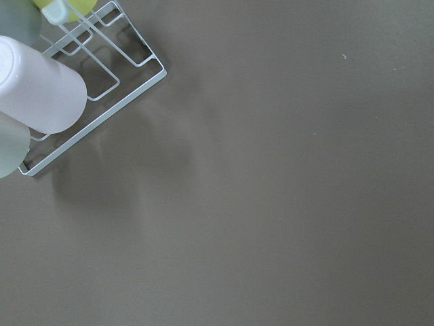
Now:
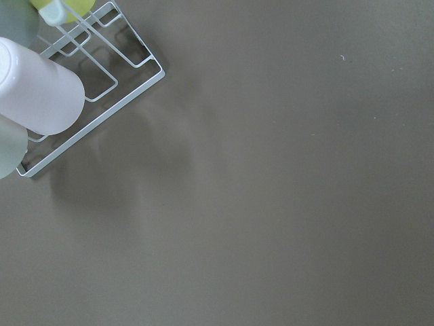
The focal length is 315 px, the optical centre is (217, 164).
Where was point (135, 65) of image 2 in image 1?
[137, 64]
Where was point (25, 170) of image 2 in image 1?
[27, 168]
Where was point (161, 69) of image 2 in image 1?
[162, 68]
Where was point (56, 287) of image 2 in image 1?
[58, 286]
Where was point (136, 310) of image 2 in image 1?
[138, 308]
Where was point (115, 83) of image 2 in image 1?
[117, 82]
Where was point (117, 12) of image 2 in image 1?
[119, 11]
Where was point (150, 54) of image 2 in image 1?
[152, 53]
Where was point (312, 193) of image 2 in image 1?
[313, 193]
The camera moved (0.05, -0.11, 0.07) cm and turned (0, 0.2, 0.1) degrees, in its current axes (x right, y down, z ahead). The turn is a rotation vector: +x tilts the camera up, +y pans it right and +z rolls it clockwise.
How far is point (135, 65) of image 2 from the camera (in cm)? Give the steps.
Match in image 1: (137, 64)
Lens distortion: small
Corrected for the turn = (137, 64) rotated by (0, -0.2, -0.1) degrees = (136, 64)
Shift in x = 136 - 135 = 1 px, too small to triangulate
Depth by eye ~ 41.1 cm
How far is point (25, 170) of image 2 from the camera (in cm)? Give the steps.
Match in image 1: (27, 168)
Lens distortion: small
Corrected for the turn = (27, 168) rotated by (0, -0.2, -0.1) degrees = (26, 168)
Shift in y = 168 - 170 = -2 px, too small to triangulate
Depth by eye ~ 41.9 cm
